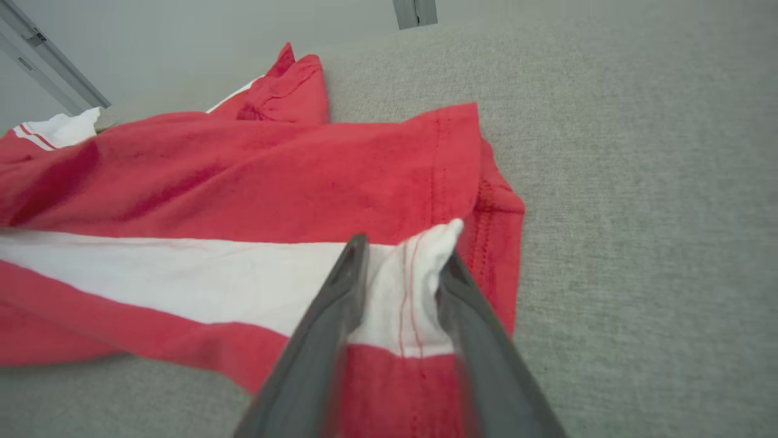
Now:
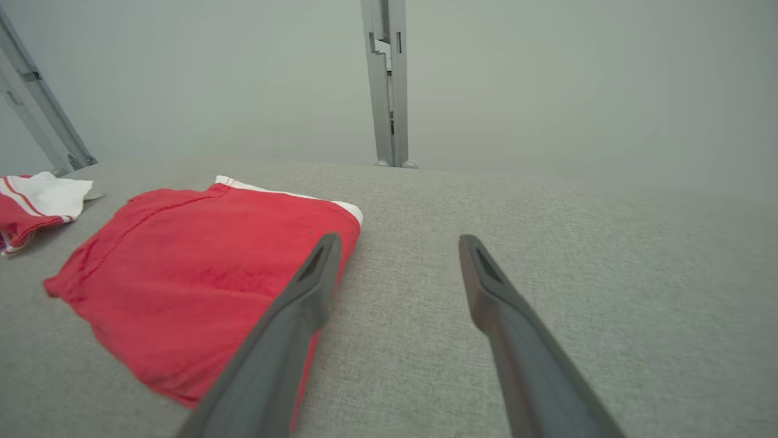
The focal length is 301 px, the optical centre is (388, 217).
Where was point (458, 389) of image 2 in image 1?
[563, 229]
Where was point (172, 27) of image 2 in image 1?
out of view
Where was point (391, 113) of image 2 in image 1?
out of view
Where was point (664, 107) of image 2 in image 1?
out of view
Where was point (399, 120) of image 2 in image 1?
out of view
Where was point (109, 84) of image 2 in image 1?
[106, 25]
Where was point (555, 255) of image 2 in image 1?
[678, 56]
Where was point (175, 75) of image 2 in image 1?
out of view
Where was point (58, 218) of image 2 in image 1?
[71, 147]
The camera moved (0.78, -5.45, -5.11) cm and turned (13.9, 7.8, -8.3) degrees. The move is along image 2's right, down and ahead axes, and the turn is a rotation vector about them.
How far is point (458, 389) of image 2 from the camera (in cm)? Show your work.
In image 1: (563, 229)
Lens distortion: small
Corrected for the turn = (563, 229) rotated by (-13.9, -7.8, 8.3) degrees = (510, 323)
Disparity in y = 323 - 389 = -66 px
Pixels from centre = 323 - 217 = 106 px
Depth = (focal length * move down - pixels from centre * move ahead) / disparity = (301 * (-5.45) - 106 * (-5.11)) / (-66) = (-1640.45 - (-541.66)) / (-66) = -1098.79 / (-66) = 16.6 cm
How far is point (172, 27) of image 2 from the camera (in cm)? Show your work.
In image 1: out of view, so can't triangulate
Depth ~ 64.3 cm
